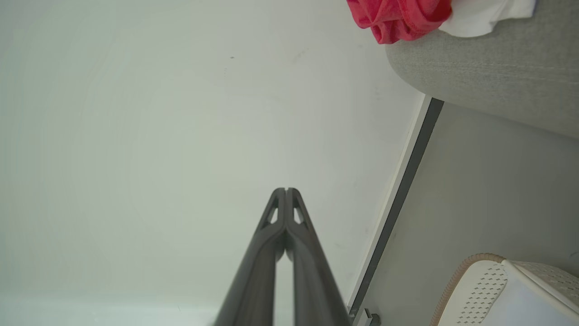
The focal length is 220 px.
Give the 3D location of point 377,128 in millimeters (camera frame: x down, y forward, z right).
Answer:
(-155, 659, 270)

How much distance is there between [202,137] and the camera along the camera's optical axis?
2.086 feet

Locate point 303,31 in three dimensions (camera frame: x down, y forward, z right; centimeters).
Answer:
(-36.0, 52.9, 3.8)

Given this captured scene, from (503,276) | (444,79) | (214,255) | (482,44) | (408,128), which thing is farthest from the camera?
(214,255)

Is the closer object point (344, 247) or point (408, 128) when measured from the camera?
point (408, 128)

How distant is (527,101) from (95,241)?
1.121 meters

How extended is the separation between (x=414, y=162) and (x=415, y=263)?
0.337m

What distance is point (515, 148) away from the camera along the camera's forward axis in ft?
1.433

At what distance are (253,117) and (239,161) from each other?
14.4 centimetres

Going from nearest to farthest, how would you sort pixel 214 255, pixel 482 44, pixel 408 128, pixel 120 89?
1. pixel 482 44
2. pixel 120 89
3. pixel 408 128
4. pixel 214 255

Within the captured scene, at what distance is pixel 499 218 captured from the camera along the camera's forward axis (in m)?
0.464

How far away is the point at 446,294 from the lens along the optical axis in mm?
417

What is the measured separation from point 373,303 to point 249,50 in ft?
3.498

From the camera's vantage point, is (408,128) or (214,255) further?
(214,255)

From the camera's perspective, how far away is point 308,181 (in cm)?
72.8

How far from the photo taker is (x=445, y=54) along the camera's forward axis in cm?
21.8

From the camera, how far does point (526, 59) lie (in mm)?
144

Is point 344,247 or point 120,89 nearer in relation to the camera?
point 120,89

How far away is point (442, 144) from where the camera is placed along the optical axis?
63.9cm

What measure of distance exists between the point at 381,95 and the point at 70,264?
126.1cm

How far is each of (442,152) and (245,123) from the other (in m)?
0.581

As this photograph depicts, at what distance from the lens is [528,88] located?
0.513 feet

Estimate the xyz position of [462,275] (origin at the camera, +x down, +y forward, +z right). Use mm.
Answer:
(174, 390, 320)
